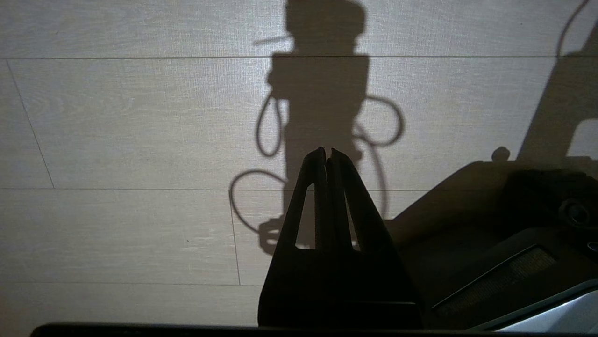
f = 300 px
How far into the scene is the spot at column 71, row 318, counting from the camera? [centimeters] 61.4 cm
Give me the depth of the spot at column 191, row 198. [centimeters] 49.1 cm
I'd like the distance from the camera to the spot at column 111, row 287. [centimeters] 57.6 cm
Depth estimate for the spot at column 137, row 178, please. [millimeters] 479 mm
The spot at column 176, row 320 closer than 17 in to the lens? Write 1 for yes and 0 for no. 0
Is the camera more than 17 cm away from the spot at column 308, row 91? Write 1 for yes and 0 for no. 1
